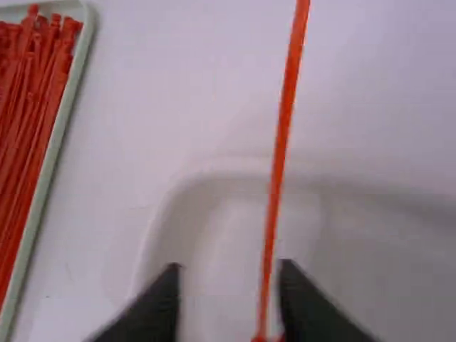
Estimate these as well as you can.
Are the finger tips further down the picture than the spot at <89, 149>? Yes.
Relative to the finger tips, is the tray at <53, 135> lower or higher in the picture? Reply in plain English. In the picture, the tray at <53, 135> appears higher than the finger tips.
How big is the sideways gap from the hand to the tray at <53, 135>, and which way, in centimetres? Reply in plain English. The side-to-side move that centers the gripper on the tray at <53, 135> is 16 centimetres left.
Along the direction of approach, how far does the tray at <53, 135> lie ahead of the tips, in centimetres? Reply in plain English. Projected onto the approach axis, the distance from the fingertips to the tray at <53, 135> comes to 18 centimetres.
